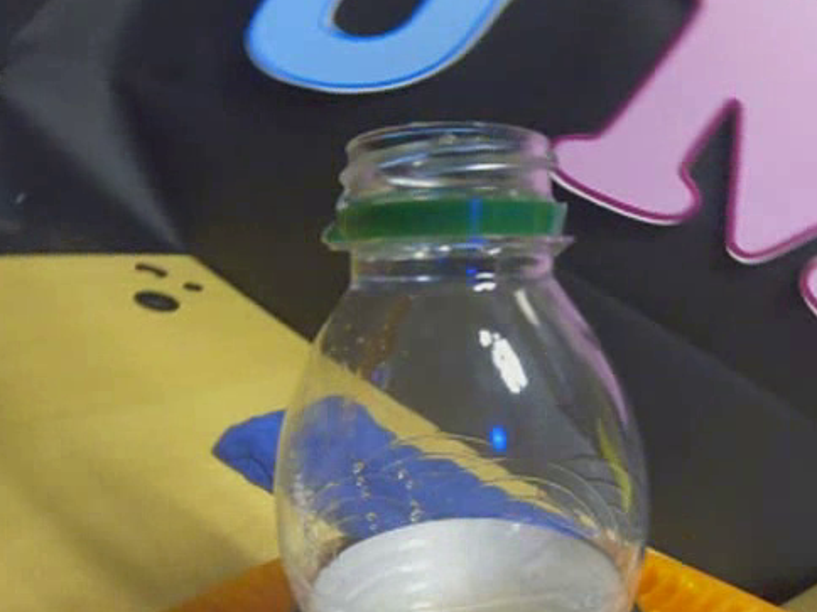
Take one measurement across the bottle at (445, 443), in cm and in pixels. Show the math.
True size: about 6.1 cm
Edges: (281, 443), (638, 443)
Size in the image = 638 - 281 = 357 px
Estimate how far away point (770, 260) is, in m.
0.36
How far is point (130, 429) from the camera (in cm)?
37.1
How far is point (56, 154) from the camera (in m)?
0.48
